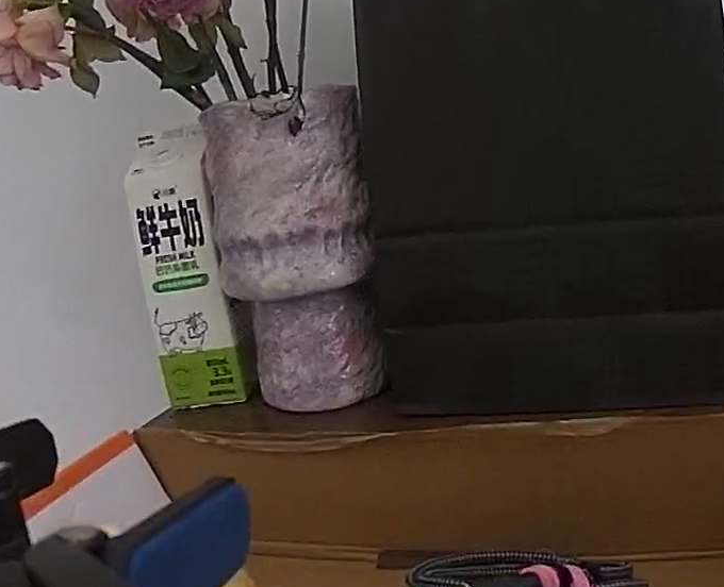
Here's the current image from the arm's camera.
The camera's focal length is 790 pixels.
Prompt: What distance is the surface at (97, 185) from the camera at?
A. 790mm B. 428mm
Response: A

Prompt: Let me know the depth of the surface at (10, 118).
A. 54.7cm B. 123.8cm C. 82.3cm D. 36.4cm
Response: C

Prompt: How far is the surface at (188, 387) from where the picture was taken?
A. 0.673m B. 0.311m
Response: A

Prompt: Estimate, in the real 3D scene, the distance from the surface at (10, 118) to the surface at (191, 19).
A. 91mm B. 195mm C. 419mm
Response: C

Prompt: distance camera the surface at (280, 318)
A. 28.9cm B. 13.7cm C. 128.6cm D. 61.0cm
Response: D

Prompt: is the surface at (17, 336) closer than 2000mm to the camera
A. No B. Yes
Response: B

